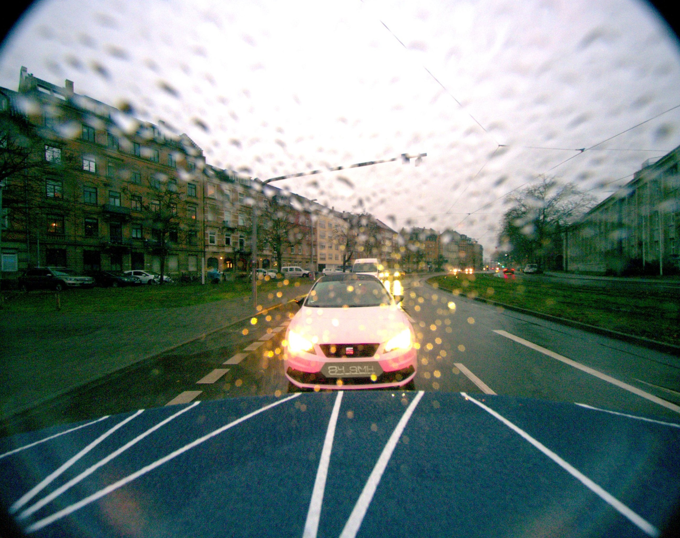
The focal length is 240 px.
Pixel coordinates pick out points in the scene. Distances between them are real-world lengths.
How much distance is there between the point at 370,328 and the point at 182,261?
3818 cm

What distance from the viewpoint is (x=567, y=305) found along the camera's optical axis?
8.87m

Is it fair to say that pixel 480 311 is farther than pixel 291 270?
No

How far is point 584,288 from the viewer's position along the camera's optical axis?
15.1 meters

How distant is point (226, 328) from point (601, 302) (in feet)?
46.5

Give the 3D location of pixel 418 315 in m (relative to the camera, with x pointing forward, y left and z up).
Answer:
(8.33, -2.68, -1.51)

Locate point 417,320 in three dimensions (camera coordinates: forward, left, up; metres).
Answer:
(7.50, -2.40, -1.53)

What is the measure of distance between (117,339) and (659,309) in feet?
52.7

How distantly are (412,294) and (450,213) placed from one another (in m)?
8.32

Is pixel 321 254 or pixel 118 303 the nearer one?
pixel 118 303

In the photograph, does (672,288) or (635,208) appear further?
(635,208)

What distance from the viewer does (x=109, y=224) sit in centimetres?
2740

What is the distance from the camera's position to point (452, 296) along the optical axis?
1310 cm

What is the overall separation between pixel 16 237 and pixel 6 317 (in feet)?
78.9

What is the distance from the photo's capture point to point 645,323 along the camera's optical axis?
6.14m

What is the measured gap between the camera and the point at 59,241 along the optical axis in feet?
79.6

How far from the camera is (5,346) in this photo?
509 centimetres

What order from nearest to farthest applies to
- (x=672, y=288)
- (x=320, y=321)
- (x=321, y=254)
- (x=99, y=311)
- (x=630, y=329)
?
(x=320, y=321)
(x=630, y=329)
(x=99, y=311)
(x=672, y=288)
(x=321, y=254)

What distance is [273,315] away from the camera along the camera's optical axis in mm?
9257

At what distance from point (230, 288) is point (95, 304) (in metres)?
8.48

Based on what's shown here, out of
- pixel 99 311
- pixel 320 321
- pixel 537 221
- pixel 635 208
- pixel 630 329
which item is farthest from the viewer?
pixel 537 221

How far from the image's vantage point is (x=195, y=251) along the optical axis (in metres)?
35.1

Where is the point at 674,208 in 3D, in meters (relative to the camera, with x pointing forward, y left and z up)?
(24.44, -34.05, 6.44)
